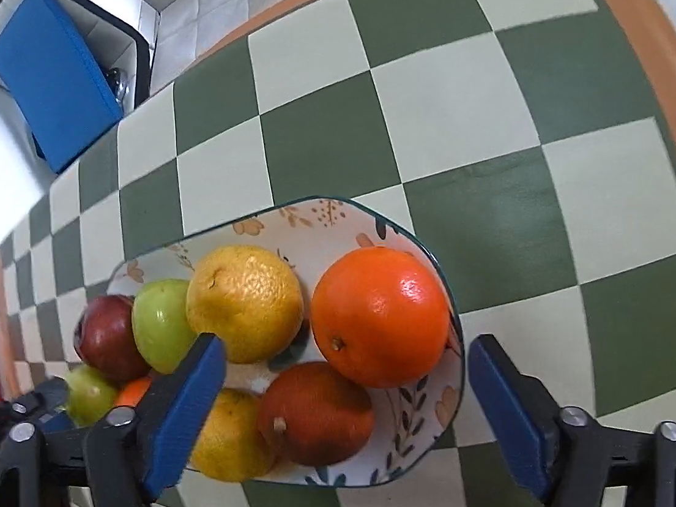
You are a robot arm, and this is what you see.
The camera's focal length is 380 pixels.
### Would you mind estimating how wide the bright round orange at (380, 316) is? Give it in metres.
0.055 m

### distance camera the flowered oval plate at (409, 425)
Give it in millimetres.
172 mm

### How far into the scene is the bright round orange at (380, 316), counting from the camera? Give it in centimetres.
13.5 cm

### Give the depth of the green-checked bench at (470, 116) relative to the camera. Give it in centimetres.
18.7 cm

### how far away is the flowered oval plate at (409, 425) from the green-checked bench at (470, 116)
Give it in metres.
0.164 m

